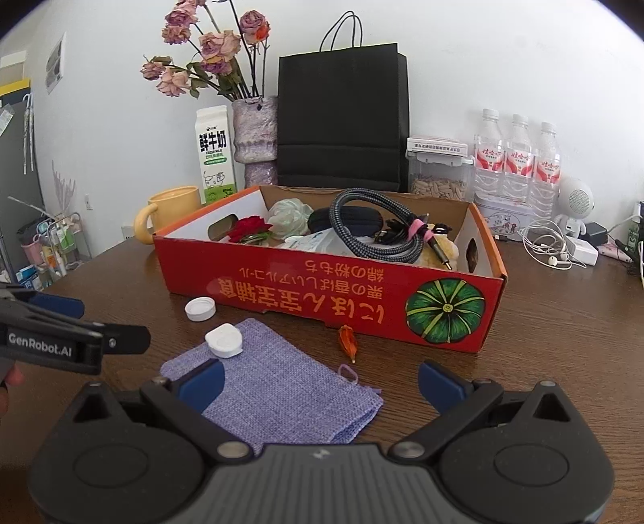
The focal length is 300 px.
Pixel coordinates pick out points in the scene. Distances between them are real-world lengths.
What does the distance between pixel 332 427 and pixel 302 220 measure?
1.016 ft

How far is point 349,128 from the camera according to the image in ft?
1.609

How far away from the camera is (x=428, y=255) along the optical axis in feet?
0.841

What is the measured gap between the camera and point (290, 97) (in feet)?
1.652

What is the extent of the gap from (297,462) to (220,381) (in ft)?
0.262

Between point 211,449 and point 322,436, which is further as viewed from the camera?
point 322,436

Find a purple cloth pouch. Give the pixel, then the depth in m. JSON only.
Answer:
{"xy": [282, 395], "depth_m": 0.189}

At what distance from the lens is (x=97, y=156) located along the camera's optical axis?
101.1 centimetres

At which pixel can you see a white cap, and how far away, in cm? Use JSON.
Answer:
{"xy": [200, 308], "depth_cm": 26.8}

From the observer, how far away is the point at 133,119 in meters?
0.823

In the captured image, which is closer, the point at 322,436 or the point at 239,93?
the point at 322,436

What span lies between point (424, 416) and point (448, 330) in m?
0.072

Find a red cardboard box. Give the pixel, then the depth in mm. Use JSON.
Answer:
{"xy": [322, 294], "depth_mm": 235}

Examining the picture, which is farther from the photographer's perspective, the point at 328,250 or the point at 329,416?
the point at 328,250

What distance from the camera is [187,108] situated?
71.9 centimetres

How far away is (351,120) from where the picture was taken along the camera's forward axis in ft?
1.575

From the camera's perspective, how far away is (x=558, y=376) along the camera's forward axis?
183 mm

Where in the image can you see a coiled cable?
[374,233]

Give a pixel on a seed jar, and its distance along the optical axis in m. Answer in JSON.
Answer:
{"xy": [439, 173], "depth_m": 0.460}

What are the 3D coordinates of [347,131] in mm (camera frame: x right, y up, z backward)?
(45, 292, -493)

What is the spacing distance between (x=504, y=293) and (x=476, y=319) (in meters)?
0.135

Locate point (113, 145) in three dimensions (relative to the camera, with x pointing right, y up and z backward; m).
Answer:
(-0.897, 0.620, -0.935)
